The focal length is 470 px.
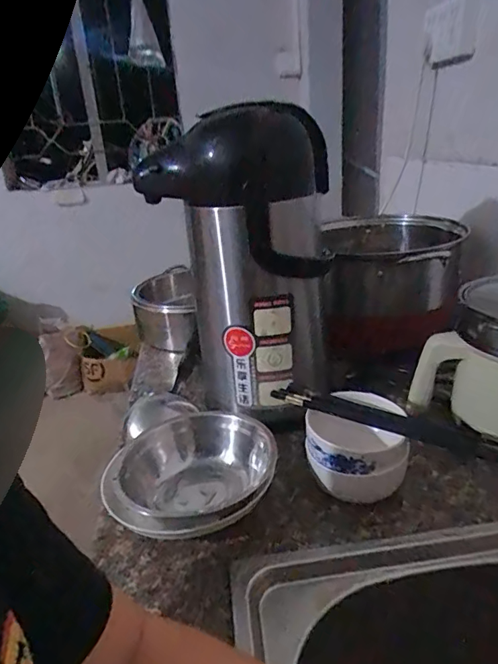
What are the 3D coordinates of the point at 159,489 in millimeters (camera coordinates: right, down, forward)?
(-95, 167, 504)

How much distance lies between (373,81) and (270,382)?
1465 mm

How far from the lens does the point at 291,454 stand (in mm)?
573

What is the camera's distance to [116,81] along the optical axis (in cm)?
199.0

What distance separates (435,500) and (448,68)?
0.729m

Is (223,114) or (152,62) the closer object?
(223,114)

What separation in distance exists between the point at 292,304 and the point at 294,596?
0.988 ft

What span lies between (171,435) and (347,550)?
8.52 inches

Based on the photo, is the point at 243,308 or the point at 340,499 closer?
the point at 340,499

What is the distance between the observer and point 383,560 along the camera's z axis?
0.428 m

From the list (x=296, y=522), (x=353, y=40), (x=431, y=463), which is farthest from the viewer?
(x=353, y=40)

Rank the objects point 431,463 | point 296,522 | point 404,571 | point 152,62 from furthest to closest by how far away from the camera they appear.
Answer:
point 152,62 > point 431,463 > point 296,522 > point 404,571

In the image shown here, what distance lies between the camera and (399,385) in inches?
25.66

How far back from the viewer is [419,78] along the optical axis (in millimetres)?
940

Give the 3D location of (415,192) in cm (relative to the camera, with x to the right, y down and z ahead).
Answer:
(38.5, -32.2, 109.6)

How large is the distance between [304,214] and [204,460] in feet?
1.004

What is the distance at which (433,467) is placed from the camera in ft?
1.730

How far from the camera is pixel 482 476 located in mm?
511

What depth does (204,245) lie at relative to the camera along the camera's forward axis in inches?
22.48

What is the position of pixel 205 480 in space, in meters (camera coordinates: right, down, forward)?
(-0.048, 0.166, 0.530)

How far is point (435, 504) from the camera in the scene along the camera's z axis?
1.575ft

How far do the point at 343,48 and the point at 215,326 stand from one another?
5.438 feet

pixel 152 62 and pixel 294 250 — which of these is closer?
pixel 294 250
